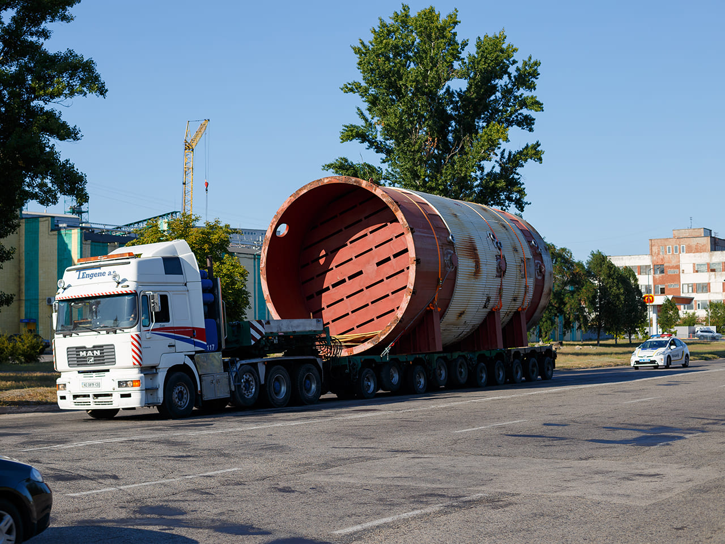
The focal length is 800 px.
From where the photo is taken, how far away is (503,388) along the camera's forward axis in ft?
80.6

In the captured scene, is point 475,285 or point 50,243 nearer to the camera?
point 475,285

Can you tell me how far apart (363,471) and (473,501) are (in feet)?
6.55

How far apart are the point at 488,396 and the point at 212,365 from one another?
292 inches

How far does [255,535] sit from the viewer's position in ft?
21.1

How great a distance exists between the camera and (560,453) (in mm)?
10516

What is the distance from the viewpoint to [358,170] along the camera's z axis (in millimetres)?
41625

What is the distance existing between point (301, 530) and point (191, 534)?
34.9 inches

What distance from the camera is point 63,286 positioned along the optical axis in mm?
16484

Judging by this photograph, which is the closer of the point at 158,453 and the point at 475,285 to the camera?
the point at 158,453

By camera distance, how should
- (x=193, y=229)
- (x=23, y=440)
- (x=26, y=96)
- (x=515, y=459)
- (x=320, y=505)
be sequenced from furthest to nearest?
1. (x=193, y=229)
2. (x=26, y=96)
3. (x=23, y=440)
4. (x=515, y=459)
5. (x=320, y=505)

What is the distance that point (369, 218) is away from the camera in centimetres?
2239

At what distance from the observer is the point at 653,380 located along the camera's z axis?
1040 inches

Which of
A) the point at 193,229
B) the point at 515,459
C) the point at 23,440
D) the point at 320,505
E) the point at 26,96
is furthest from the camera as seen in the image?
the point at 193,229

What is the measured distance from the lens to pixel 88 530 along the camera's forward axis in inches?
259

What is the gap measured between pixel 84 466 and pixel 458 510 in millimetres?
4945

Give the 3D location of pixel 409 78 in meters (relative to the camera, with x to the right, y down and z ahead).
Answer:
(2.40, -9.82, 40.62)

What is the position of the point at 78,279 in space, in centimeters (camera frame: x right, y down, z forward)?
(-580, 16, 1633)

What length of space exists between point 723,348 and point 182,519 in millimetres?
67771

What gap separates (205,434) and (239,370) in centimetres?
494

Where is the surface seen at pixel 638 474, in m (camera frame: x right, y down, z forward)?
(3.07, 2.25, 8.91)

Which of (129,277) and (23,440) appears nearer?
(23,440)

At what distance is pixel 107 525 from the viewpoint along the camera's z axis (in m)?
6.78
